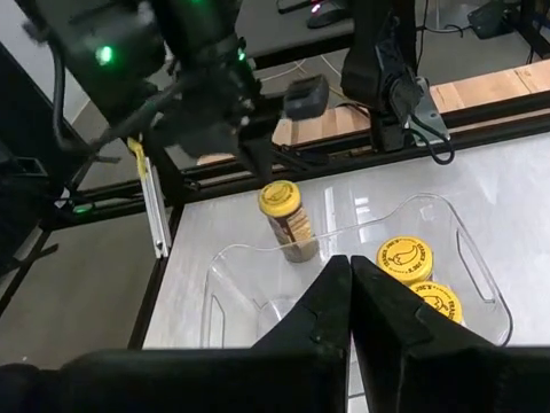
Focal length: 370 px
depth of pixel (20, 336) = 176.4 centimetres.
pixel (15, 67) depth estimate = 223.6 centimetres.
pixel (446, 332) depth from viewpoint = 6.0 centimetres.
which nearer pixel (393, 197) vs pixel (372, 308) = Pixel (372, 308).
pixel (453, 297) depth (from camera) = 27.5 centimetres.
